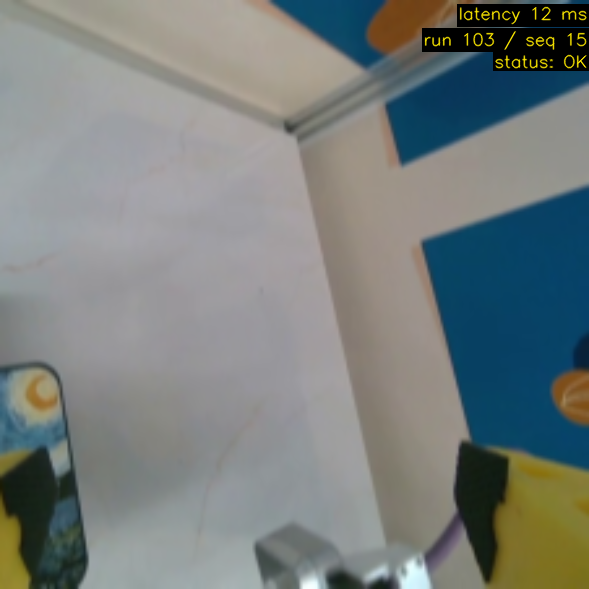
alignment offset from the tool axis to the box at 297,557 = Right: 2.0 centimetres, then down: 11.7 centimetres
